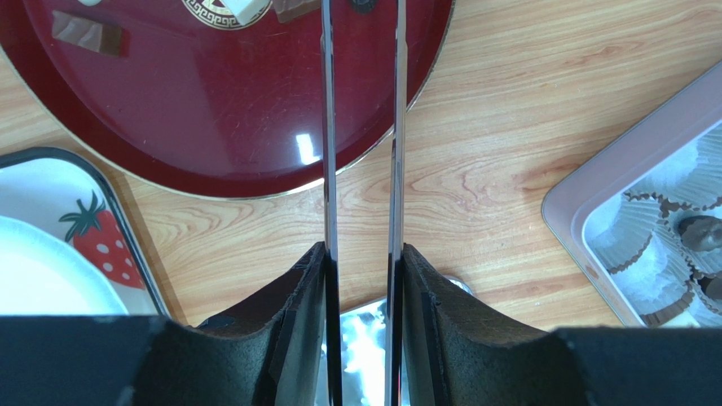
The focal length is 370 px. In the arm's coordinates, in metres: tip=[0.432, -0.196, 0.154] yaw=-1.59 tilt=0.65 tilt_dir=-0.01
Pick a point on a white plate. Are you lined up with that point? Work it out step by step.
White plate: pixel (34, 286)
Spot straight below the gripper: (367, 189)
Gap right in the picture ≈ -0.273 m
Gap up in the picture ≈ -0.084 m
Picture right, in the arm's axes = (cos(yaw), sin(yaw)) = (cos(-1.59), sin(-1.59)) = (-0.019, -1.000)
Picture up, in the arm's axes = (-sin(yaw), cos(yaw)) = (1.000, -0.019)
Move = gap right × picture right + gap up × picture up = -0.273 × (-0.019, -1.000) + (-0.084) × (1.000, -0.019) = (-0.079, 0.275) m
New position = tip + move = (0.432, -0.196) + (-0.079, 0.275) = (0.353, 0.079) m
Length of the move = √((-0.079)² + 0.275²) = 0.286 m
Lined up (within 0.02 m)? 0.286 ≥ 0.02, so no
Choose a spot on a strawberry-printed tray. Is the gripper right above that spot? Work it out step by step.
Strawberry-printed tray: pixel (58, 196)
Spot straight below the gripper: (367, 189)
Gap right in the picture ≈ -0.244 m
Gap up in the picture ≈ -0.009 m
Picture right, in the arm's axes = (cos(yaw), sin(yaw)) = (cos(-1.59), sin(-1.59)) = (-0.019, -1.000)
Picture up, in the arm's axes = (-sin(yaw), cos(yaw)) = (1.000, -0.019)
Move = gap right × picture right + gap up × picture up = -0.244 × (-0.019, -1.000) + (-0.009) × (1.000, -0.019) = (-0.004, 0.244) m
New position = tip + move = (0.432, -0.196) + (-0.004, 0.244) = (0.428, 0.048) m
Length of the move = √((-0.004)² + 0.244²) = 0.244 m
Lined up (within 0.02 m)? 0.244 ≥ 0.02, so no
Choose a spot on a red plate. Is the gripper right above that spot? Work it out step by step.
Red plate: pixel (194, 110)
Spot straight below the gripper: (367, 189)
Gap right in the picture ≈ -0.128 m
Gap up in the picture ≈ 0.059 m
Picture right, in the arm's axes = (cos(yaw), sin(yaw)) = (cos(-1.59), sin(-1.59)) = (-0.019, -1.000)
Picture up, in the arm's axes = (-sin(yaw), cos(yaw)) = (1.000, -0.019)
Move = gap right × picture right + gap up × picture up = -0.128 × (-0.019, -1.000) + 0.059 × (1.000, -0.019) = (0.061, 0.127) m
New position = tip + move = (0.432, -0.196) + (0.061, 0.127) = (0.493, -0.069) m
Length of the move = √(0.061² + 0.127²) = 0.141 m
Lined up (within 0.02 m)? 0.141 ≥ 0.02, so no
